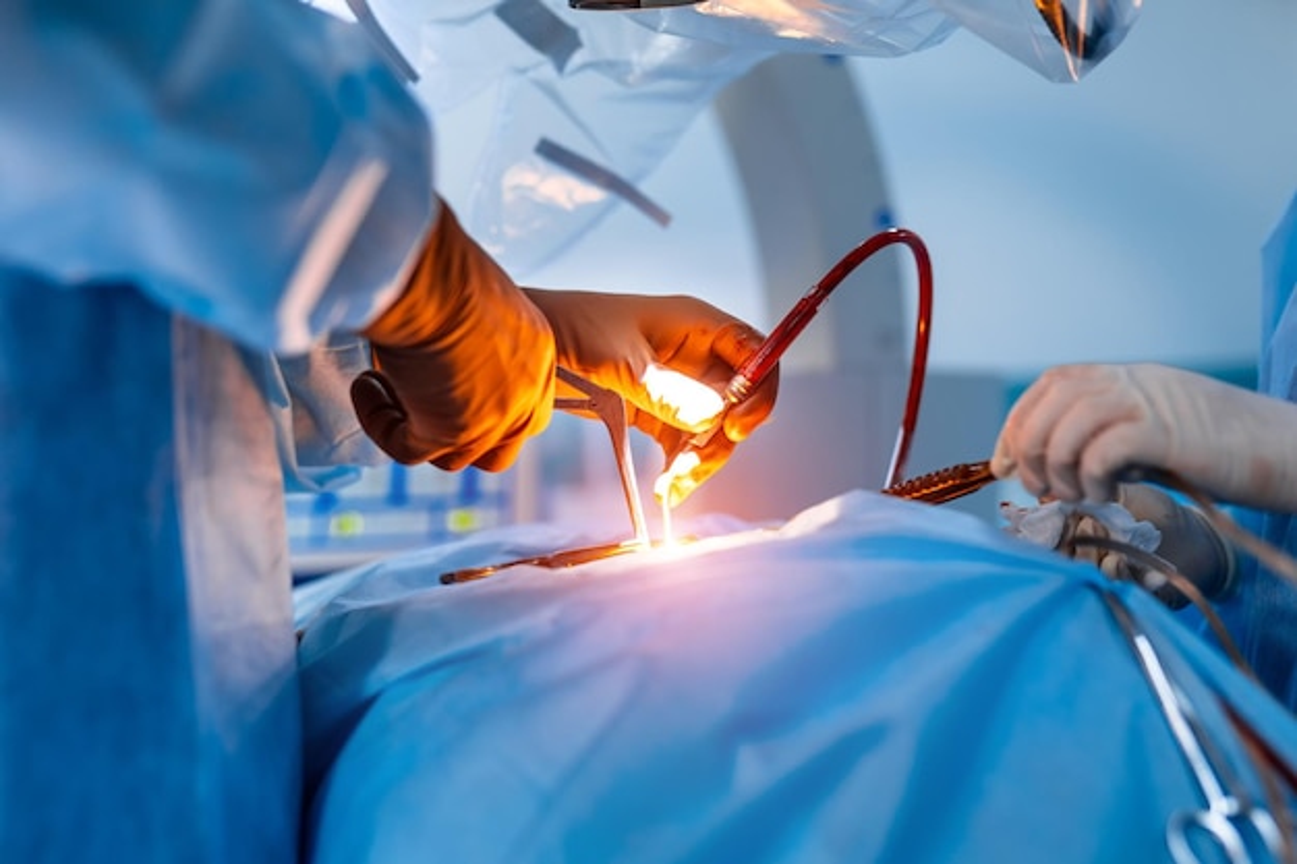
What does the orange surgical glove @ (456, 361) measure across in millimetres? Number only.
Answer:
93
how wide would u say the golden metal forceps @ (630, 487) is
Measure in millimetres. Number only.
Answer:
91
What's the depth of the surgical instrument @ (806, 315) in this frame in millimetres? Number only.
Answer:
959
